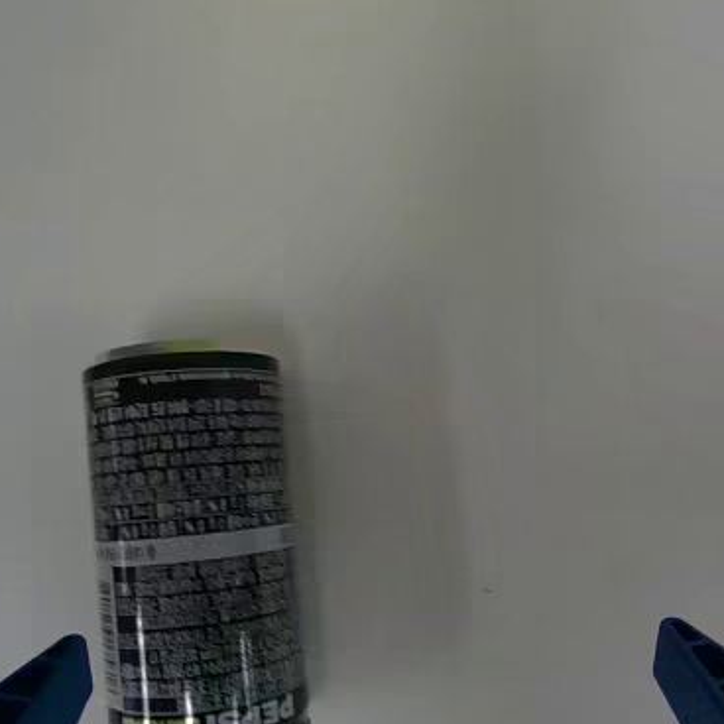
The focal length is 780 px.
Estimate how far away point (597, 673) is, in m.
0.208
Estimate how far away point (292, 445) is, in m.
0.230
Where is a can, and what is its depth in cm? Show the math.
Location: (195, 557)
Endpoints: (97, 567), (293, 549)
Span in pixels = √((293 − 97)² + (567 − 549)²) = 197 px
Real span ≈ 4.9 cm
Depth = focal length × real span ÷ span in pixels = 780 × 4.9 ÷ 197 = 19.4 cm
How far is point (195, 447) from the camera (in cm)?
18.6
